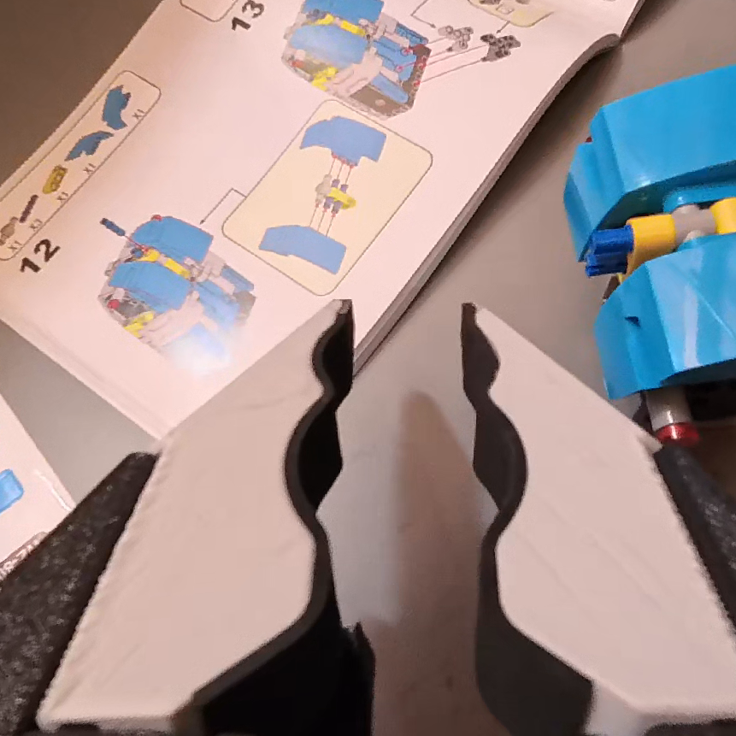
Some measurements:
Q: Pick the nearer of the point at (676, 693) and the point at (706, 396).
A. the point at (676, 693) B. the point at (706, 396)
A: A. the point at (676, 693)
Q: Could you estimate how far the point at (404, 398) is from the camera?
A. 7 inches B. 4 inches
A: A. 7 inches
Q: What's the spatial distance between the point at (706, 396) and the point at (676, 693)?
A. 4 inches B. 15 inches C. 7 inches D. 2 inches
A: A. 4 inches
Q: Along the viewing direction, how far away is the point at (394, 348)?
A. 2 inches B. 7 inches C. 4 inches D. 3 inches
A: B. 7 inches
Q: The point at (530, 237) — depth?
A. 14 inches B. 8 inches
A: B. 8 inches
Q: How far is the point at (362, 142) from me, looking through this camera?
A. 8 inches B. 12 inches C. 17 inches D. 5 inches
A: A. 8 inches
